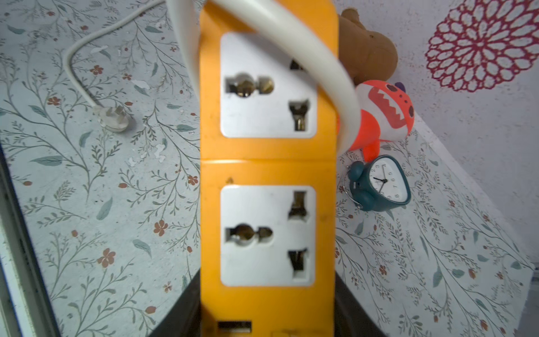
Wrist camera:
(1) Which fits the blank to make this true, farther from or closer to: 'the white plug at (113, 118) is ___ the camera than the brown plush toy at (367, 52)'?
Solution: closer to
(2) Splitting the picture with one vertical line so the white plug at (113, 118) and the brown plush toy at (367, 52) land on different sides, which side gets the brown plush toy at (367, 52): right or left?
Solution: right
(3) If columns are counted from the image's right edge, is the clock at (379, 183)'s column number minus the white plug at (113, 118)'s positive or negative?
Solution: negative
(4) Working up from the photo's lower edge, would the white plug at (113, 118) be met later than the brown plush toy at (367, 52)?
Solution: no
